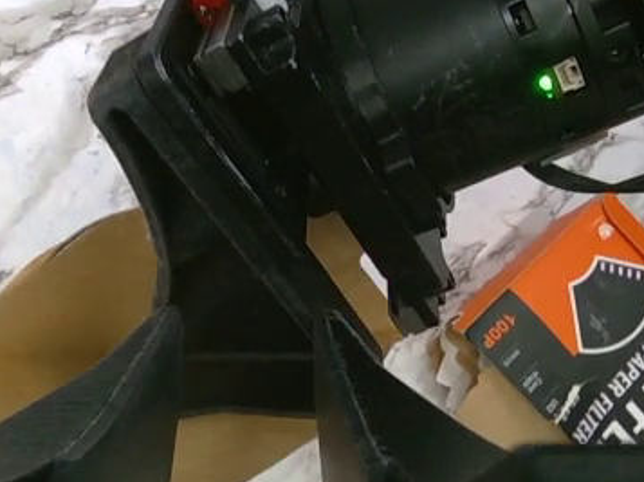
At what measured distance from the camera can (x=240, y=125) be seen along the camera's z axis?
5.52 inches

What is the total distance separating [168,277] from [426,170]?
6.2 cm

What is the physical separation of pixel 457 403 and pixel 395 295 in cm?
28.4

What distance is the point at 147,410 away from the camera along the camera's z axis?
104 mm

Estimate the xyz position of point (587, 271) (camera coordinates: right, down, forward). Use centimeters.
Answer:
(16.1, 1.9, 44.0)

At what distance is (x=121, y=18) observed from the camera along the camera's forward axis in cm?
47.7

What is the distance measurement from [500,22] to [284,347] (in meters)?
0.090

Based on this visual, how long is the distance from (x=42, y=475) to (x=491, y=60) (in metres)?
0.113

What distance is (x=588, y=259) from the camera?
443mm

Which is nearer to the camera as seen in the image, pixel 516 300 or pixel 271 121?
pixel 271 121

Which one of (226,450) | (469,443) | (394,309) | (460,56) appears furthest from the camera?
(226,450)

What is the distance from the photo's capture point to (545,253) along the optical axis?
0.439 meters

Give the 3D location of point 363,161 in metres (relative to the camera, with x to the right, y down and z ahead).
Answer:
(0.008, -0.016, 0.144)

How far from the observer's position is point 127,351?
115 millimetres

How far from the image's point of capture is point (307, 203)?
0.160 m

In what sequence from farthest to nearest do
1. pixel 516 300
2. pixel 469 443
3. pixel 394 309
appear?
pixel 516 300 > pixel 394 309 > pixel 469 443

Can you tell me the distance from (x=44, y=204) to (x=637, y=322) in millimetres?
372

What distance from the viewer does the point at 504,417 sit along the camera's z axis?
1.367ft

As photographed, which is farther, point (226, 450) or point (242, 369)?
point (226, 450)

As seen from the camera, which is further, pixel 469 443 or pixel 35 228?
pixel 35 228

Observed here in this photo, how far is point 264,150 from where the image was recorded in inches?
5.77

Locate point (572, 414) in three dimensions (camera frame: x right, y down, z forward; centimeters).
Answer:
(14.2, 9.9, 41.1)

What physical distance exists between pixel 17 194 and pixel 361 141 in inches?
13.66
